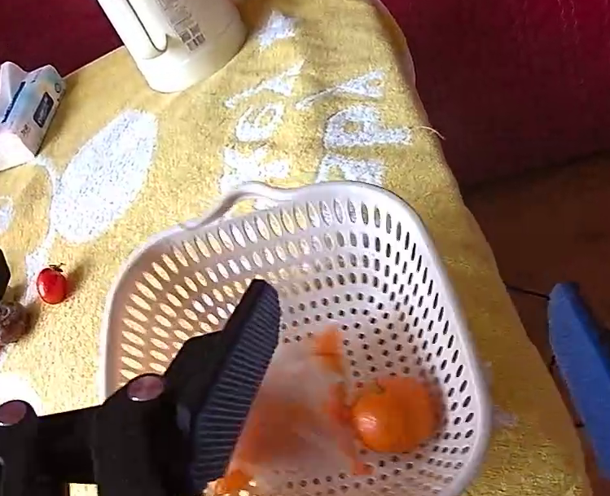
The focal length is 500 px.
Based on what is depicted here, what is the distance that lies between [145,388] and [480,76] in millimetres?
1015

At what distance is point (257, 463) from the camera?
0.218 m

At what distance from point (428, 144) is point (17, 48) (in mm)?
1091

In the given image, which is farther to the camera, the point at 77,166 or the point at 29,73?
the point at 29,73

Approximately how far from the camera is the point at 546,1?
0.822m

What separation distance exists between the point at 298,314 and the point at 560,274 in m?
0.843

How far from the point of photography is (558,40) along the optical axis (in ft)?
2.857

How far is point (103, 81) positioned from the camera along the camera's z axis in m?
0.576

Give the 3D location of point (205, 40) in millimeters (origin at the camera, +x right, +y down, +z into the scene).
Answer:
(-107, -203, 469)

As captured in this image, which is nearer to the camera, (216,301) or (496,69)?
(216,301)

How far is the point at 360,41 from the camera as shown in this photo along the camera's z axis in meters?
0.442

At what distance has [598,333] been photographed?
8.6 centimetres

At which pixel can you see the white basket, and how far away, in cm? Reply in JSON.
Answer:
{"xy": [415, 230], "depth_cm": 22.2}

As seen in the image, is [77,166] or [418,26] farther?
[418,26]

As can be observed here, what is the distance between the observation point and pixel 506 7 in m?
0.843

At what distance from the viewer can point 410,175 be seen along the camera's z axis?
1.082 feet

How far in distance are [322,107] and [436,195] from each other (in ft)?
0.433

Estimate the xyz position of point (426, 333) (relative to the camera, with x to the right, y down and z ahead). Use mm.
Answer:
(55, 40, 225)
